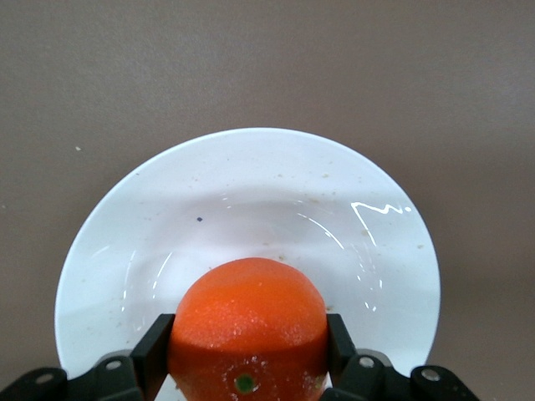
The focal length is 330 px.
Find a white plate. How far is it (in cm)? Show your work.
Position in the image: (294, 198)
Edge pixels: (68, 252), (433, 250)
Size in the image = sqrt((433 - 68)^2 + (252 - 250)^2) = 365 px
Physical size ≈ 21.8 cm
Depth = focal length * physical size / size in the image = 330 * 21.8 / 365 = 19.7 cm
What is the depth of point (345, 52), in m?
0.205
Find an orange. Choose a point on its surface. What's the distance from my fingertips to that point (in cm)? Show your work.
Where the fingertips would meet: pixel (249, 326), depth ≈ 16.4 cm
Orange: pixel (247, 340), depth ≈ 12.2 cm
Forward = object depth - fingertip depth = 12.2 - 16.4 = -4.2 cm
Right of the fingertips ≈ 0.2 cm
Down from the fingertips ≈ -1.1 cm
Straight-line distance = sqrt(forward^2 + right^2 + down^2) = sqrt((-4.2)^2 + 0.2^2 + (-1.1)^2) = 4.3 cm
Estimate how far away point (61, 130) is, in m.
0.189
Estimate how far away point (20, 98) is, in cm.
18.3
